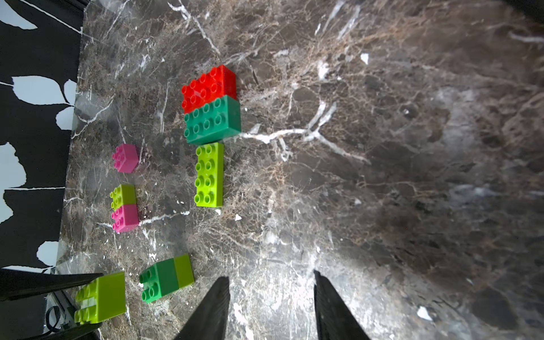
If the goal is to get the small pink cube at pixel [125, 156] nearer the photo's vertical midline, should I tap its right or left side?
left
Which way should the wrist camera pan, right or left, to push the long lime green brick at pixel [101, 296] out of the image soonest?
right
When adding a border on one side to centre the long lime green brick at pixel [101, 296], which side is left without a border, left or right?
right
